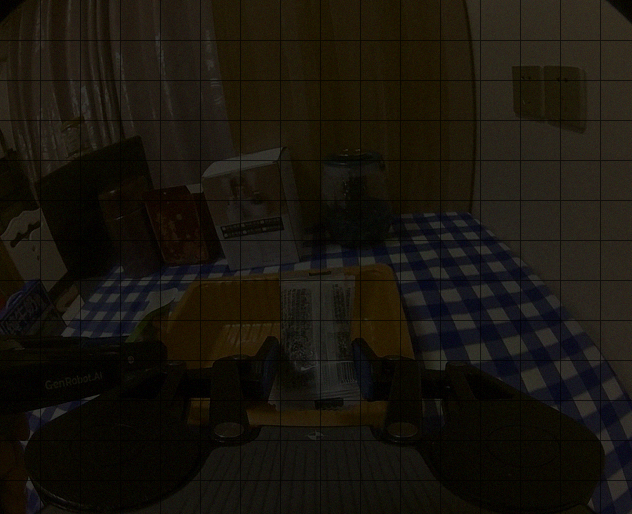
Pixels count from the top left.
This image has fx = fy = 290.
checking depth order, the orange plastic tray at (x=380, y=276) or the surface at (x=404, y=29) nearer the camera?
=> Pretty sure it's the orange plastic tray at (x=380, y=276).
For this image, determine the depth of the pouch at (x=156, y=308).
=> Maybe 7.8 inches.
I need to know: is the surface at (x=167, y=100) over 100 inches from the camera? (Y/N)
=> N
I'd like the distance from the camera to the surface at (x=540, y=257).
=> Close to 15.1 inches.
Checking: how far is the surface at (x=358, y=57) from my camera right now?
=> Roughly 17.4 inches from the viewpoint.
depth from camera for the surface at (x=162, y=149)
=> Approximately 51.1 inches.
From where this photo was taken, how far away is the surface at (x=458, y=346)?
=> 12.4 inches, roughly.
